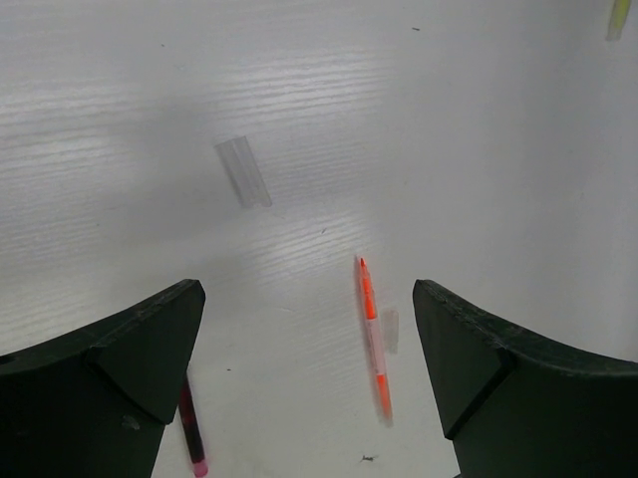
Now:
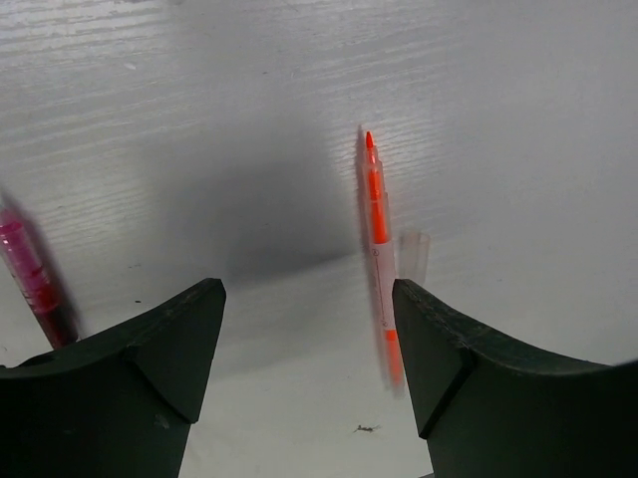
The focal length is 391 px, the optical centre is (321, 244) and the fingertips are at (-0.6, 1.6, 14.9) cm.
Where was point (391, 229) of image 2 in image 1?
[377, 310]
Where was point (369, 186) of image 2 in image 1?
[363, 287]
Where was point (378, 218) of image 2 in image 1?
[369, 304]
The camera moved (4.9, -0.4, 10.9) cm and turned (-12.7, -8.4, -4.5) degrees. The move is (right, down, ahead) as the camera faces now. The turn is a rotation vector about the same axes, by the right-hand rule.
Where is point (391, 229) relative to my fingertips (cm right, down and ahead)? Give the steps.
In image 1: (377, 310)
Lens distortion: small
Without the rotation = (377, 310) rotated by (12.7, 8.4, 4.5) degrees = (434, 230)
Parallax in x = 434 - 391 = 43 px
Pixels from centre = 434 - 321 = 113 px
Depth = (focal length * move right - pixels from centre * move ahead) / parallax = (391 * 4.9 - 113 * 10.9) / 43 = (1915.9 - 1231.7) / 43 = 684.2 / 43 = 15.9 cm
Right of the camera = (x - centre x) * depth / focal length = (391 - 321) * 15.9 / 391 = 2.8 cm
Down from the camera = (y - centre y) * depth / focal length = (229 - 244) * 15.9 / 391 = -0.6 cm
From the fingertips = (right, down, depth) - fingertips = (2.8, -0.6, 15.9) - (-0.6, 1.6, 14.9) = (3.4, -2.2, 1.0) cm
Between the fingers? no
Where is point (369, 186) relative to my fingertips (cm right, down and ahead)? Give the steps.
In image 1: (363, 287)
Lens distortion: small
Without the rotation = (363, 287) rotated by (12.7, 8.4, 4.5) degrees = (422, 205)
Parallax in x = 422 - 369 = 53 px
Pixels from centre = 422 - 321 = 101 px
Depth = (focal length * move right - pixels from centre * move ahead) / parallax = (391 * 4.9 - 101 * 10.9) / 53 = (1915.9 - 1100.9) / 53 = 815 / 53 = 15.4 cm
Right of the camera = (x - centre x) * depth / focal length = (369 - 321) * 15.4 / 391 = 1.9 cm
Down from the camera = (y - centre y) * depth / focal length = (186 - 244) * 15.4 / 391 = -2.3 cm
From the fingertips = (right, down, depth) - fingertips = (1.9, -2.3, 15.4) - (-0.6, 1.6, 14.9) = (2.5, -3.9, 0.5) cm
Between the fingers? no
